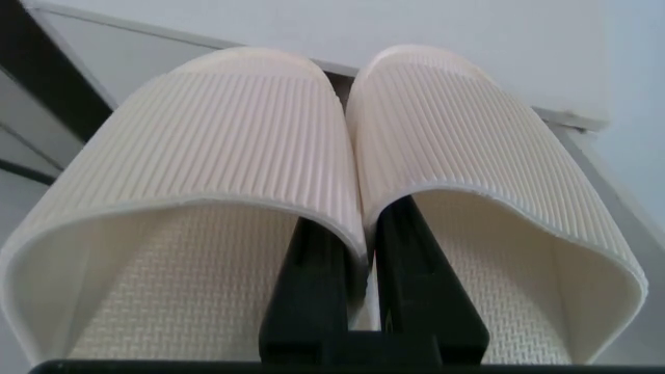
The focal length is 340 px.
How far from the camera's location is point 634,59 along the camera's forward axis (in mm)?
370

